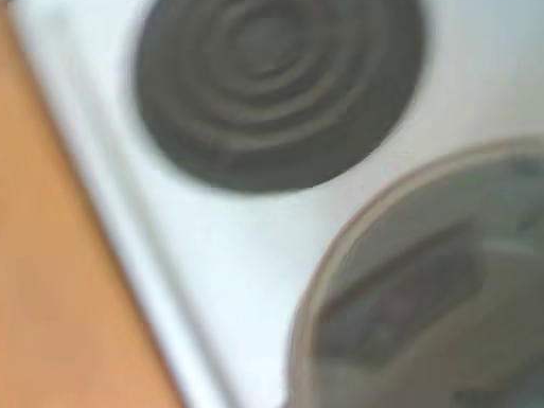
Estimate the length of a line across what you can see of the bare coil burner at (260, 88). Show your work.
Physical size ≈ 18.8 cm
Endpoints: (135, 88), (414, 88)
Apparent size = 414 - 135 = 279 px
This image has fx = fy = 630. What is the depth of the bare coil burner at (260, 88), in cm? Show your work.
Distance from the camera = focal length · physical size / apparent size = 630 · 18.8 / 279 = 42.5 cm
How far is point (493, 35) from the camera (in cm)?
41.6
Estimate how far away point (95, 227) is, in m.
0.424
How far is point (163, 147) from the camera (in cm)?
43.2
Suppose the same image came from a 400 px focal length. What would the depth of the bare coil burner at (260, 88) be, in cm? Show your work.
Distance from the camera = focal length · physical size / apparent size = 400 · 18.8 / 279 = 27.0 cm
